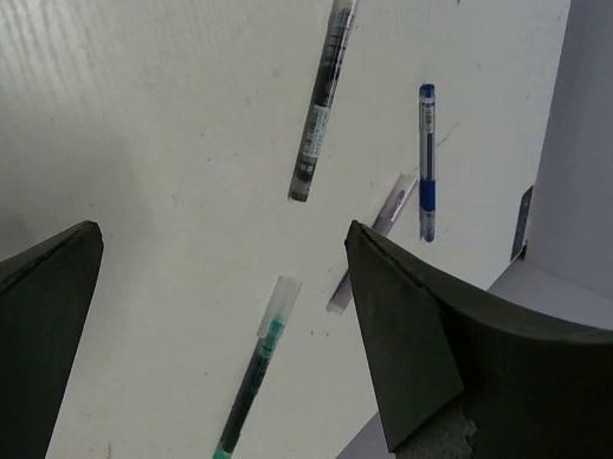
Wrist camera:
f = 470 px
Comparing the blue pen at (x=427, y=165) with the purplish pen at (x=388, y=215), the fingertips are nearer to the purplish pen.
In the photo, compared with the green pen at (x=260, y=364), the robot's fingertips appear higher.
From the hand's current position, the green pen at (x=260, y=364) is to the right.
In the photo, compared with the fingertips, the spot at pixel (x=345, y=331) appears lower.
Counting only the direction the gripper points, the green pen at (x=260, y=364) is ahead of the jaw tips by 0.7 inches.
